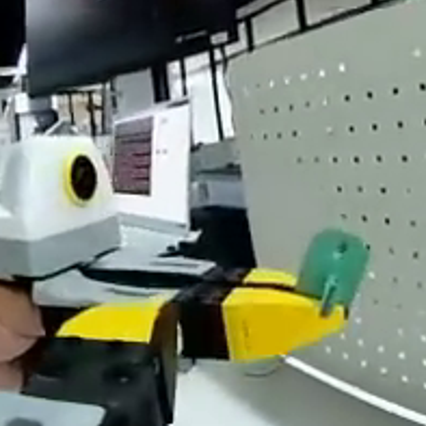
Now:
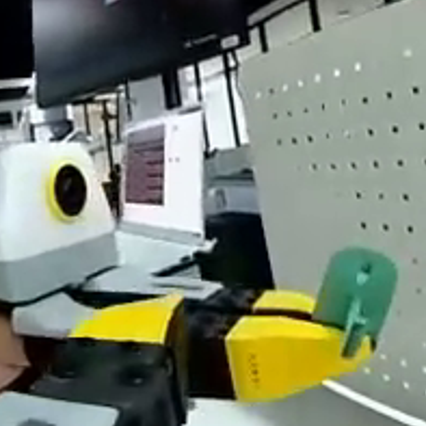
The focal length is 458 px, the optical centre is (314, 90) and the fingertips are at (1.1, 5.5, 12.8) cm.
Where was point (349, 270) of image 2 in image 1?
[326, 249]
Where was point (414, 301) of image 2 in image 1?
[392, 289]
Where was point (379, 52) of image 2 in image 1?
[367, 53]
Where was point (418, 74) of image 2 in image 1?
[403, 75]
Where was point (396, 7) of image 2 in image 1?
[387, 10]
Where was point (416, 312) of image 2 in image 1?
[393, 299]
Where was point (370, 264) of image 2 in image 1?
[345, 244]
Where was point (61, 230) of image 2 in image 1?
[75, 213]
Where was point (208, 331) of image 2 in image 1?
[206, 299]
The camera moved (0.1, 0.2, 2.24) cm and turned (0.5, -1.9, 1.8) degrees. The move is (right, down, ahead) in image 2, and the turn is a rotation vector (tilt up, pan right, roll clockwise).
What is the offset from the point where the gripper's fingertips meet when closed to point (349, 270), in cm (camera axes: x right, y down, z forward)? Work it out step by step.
In image 1: (326, 249)
Lens distortion: too large to triangulate
Depth ≈ 14.5 cm
Right of the camera ≈ 1.2 cm
Down from the camera ≈ 6.0 cm
Offset = (right, down, depth) - fingertips = (1.2, 6.0, 14.5) - (1.1, 5.5, 12.8) = (0.1, 0.5, 1.7) cm
Between the fingers? no
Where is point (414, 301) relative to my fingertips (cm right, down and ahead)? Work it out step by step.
In image 1: (392, 289)
Lens distortion: too large to triangulate
Depth ≈ 33.0 cm
Right of the camera ≈ 7.9 cm
Down from the camera ≈ 16.8 cm
Offset = (right, down, depth) - fingertips = (7.9, 16.8, 33.0) - (1.1, 5.5, 12.8) = (6.8, 11.3, 20.2) cm
Between the fingers? no
